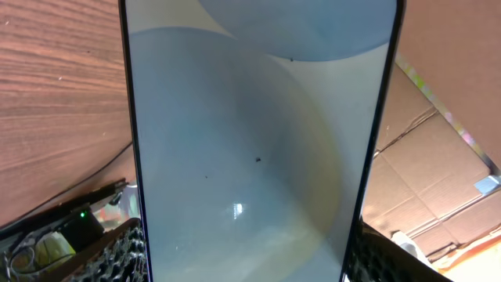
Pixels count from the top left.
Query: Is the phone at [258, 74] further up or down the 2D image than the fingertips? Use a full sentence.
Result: In the 2D image, the phone at [258, 74] appears further up.
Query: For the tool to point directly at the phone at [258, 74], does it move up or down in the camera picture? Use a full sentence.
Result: To be aimed dead at the phone at [258, 74], I should move in my camera view up.
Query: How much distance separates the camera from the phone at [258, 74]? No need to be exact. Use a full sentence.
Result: In this image, the depth of the phone at [258, 74] is roughly 7 cm.
